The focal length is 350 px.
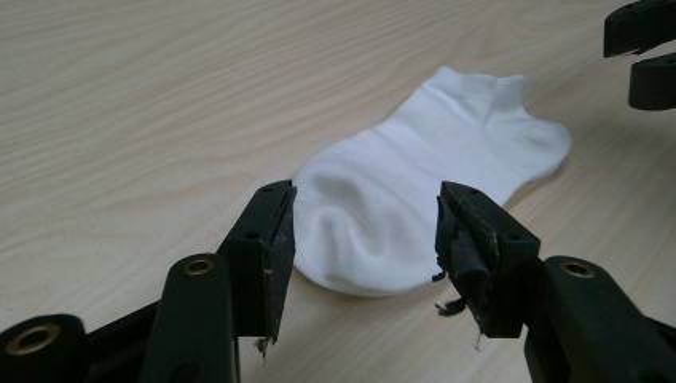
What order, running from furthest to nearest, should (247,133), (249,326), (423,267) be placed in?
(247,133) > (423,267) > (249,326)

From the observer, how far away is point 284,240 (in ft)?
0.27

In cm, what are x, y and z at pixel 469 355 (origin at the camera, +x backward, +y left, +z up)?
(-14.3, -5.5, -6.8)

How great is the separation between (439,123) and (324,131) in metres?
0.07

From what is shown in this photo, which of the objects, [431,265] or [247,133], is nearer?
[431,265]

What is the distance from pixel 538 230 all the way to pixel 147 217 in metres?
0.20

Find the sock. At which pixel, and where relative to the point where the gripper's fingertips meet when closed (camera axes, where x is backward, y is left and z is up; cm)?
(415, 198), offset (-5.0, -2.7, 0.4)

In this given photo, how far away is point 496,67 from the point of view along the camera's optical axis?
0.867ft

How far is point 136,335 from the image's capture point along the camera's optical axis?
0.203 feet

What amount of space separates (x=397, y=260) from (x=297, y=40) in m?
0.18

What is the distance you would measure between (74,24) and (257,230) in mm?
242

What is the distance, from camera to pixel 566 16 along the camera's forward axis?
32.8 centimetres

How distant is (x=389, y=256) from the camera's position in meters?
0.14

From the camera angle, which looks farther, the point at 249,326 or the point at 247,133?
the point at 247,133

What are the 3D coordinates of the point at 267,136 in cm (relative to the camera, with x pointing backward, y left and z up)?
(-19.3, 4.0, 3.1)

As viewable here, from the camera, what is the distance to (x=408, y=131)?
0.651ft

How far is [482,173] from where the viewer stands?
18.9 centimetres

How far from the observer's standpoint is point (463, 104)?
0.21 m
